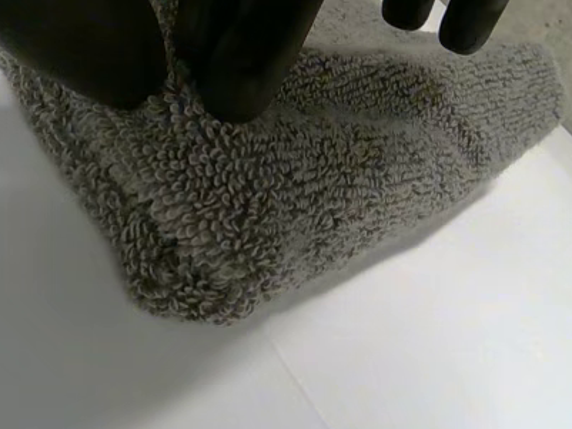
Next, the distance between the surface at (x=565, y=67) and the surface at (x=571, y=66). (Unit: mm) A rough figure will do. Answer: around 5 millimetres
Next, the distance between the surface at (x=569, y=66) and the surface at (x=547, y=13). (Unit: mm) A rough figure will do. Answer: around 58 millimetres
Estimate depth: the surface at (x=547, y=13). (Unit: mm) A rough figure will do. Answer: around 573 millimetres
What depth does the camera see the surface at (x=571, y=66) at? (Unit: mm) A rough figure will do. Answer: around 571 millimetres
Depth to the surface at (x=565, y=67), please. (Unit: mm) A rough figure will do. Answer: around 573 millimetres
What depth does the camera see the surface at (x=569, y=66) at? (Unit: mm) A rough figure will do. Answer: around 572 millimetres
